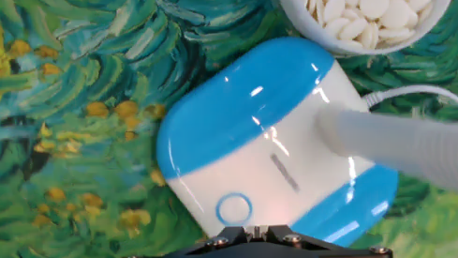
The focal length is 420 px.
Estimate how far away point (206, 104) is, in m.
0.309
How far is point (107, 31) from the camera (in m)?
0.310
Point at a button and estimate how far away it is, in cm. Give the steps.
Location: (234, 206)
Edge pixels: (216, 209), (251, 209)
Size in pixels = 251 - 216 = 35 px
Physical size: about 2.6 cm
Distance = focal length * physical size / size in pixels = 420 * 2.6 / 35 = 31.2 cm
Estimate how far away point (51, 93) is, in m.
0.307
